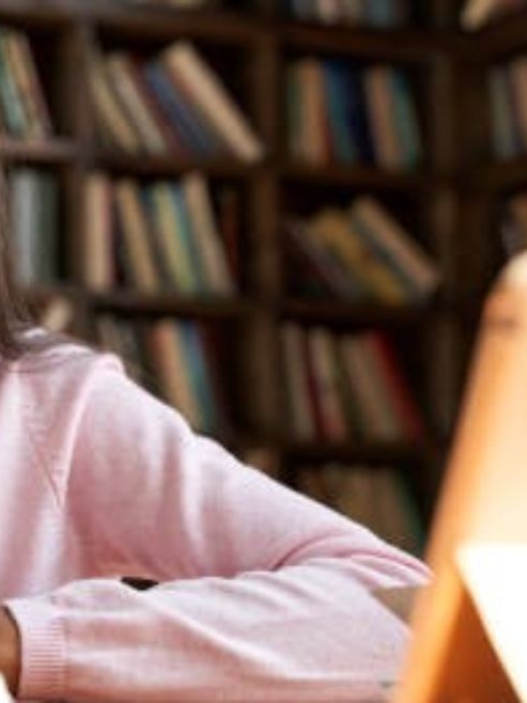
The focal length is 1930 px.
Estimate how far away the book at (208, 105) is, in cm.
418.0
